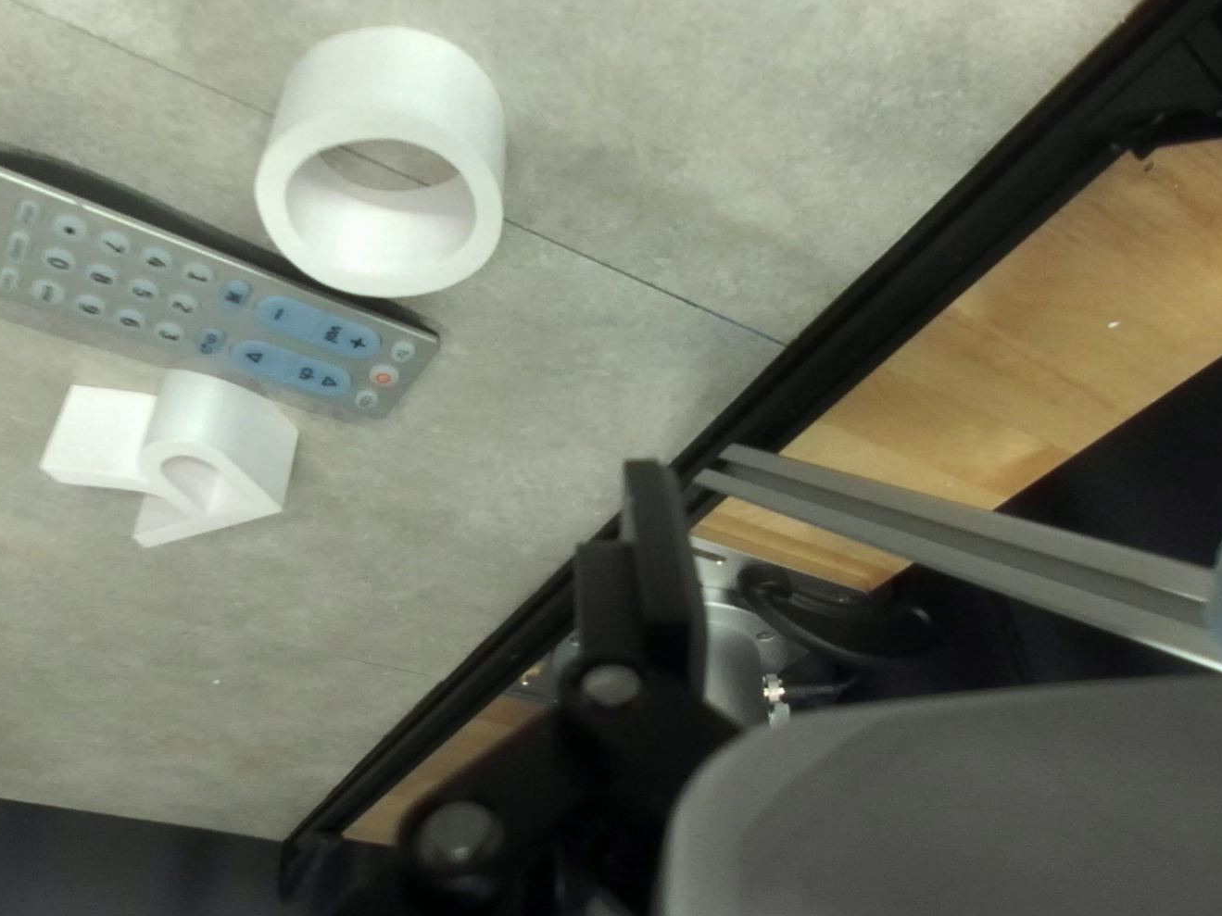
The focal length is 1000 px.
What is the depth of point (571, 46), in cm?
27.6
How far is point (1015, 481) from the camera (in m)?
0.44
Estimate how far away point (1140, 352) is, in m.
0.38
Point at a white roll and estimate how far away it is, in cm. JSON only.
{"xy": [346, 257], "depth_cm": 28.8}
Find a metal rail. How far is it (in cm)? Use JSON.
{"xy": [985, 544], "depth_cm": 28.0}
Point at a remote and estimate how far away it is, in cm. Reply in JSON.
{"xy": [150, 288], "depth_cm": 30.8}
